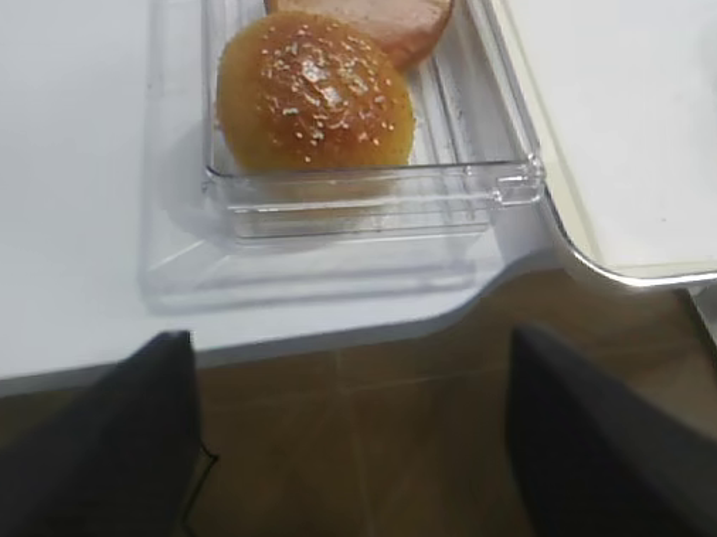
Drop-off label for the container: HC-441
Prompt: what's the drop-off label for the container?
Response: HC-441

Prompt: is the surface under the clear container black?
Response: No, the surface under the container is white.

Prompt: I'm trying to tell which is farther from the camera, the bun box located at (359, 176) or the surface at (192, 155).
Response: the surface at (192, 155)

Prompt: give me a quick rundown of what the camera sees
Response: A clear plastic container holding bread sits on a white surface, with another pale, rounded-corner item to its right. Below the surface's edge is a brown tiled floor, and two blurry dark gripper fingers show at the bottom corners.

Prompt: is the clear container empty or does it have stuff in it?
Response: It has stuff in it, including a round bread bun.

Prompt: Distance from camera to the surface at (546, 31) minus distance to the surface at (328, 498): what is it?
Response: -62.3 cm

